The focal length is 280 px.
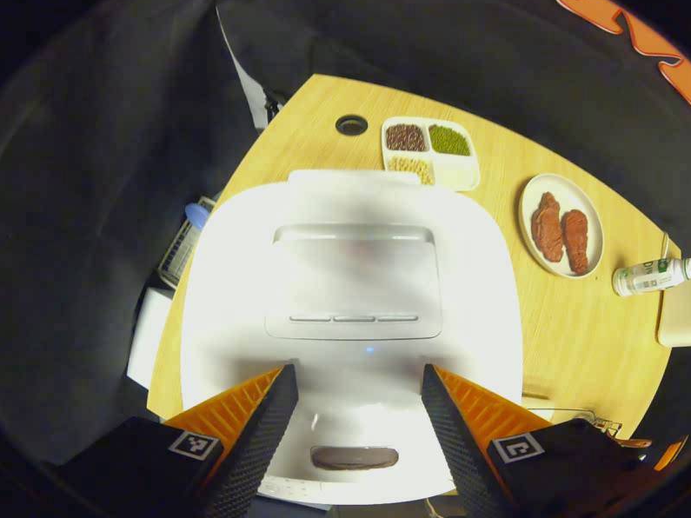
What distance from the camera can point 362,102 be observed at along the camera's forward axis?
0.46 meters

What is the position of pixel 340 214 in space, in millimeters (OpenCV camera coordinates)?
(-4, -35, 191)

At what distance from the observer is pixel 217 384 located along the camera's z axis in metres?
0.15

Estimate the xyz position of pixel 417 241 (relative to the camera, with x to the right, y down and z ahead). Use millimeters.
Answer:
(49, -14, 185)

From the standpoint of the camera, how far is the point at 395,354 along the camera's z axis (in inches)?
6.16

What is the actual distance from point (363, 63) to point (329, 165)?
15.23 inches

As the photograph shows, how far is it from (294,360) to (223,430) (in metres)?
0.08

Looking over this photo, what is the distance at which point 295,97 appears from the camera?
0.47 m

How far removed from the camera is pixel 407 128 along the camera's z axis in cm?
42.2

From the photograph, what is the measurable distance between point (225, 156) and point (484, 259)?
1068 mm

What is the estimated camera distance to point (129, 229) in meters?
0.62

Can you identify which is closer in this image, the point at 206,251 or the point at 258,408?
the point at 258,408

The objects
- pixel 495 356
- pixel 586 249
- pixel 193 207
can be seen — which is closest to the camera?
pixel 495 356

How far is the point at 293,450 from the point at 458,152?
0.49 m

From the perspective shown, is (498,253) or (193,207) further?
(193,207)

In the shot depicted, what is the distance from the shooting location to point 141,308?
2.718ft

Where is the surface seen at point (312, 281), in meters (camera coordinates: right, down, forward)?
(-0.021, 0.016, 0.175)

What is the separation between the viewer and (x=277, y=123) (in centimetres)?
45.5

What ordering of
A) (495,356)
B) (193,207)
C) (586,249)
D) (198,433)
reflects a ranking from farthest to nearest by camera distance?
(193,207), (586,249), (495,356), (198,433)

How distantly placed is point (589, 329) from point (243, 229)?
21.36 inches

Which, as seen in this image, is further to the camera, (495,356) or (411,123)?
(411,123)

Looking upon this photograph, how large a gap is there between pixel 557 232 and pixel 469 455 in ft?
1.47

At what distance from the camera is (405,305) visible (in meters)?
0.17
